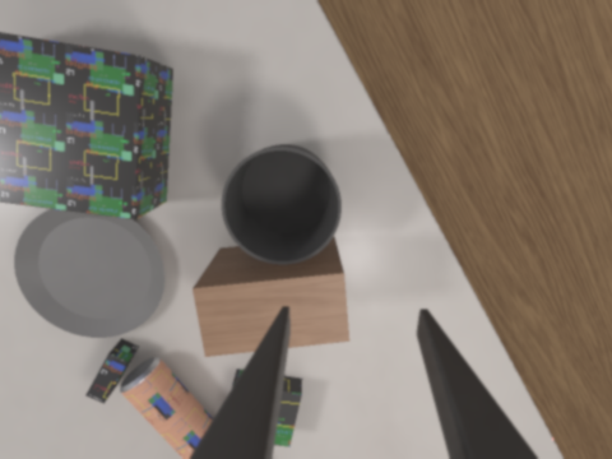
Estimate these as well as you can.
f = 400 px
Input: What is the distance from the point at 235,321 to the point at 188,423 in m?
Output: 0.199 m
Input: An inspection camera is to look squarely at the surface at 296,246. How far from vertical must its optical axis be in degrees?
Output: 89 degrees
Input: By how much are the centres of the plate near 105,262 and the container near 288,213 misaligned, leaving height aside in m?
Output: 0.239 m
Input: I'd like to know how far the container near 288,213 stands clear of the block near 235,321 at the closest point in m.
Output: 0.005 m
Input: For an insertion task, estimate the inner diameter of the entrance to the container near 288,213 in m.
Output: 0.103 m
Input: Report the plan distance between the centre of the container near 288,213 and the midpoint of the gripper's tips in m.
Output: 0.041 m
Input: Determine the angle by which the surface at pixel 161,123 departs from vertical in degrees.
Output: 0 degrees
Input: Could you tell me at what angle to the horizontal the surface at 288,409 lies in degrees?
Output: 0 degrees
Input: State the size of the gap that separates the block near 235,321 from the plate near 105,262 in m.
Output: 0.062 m
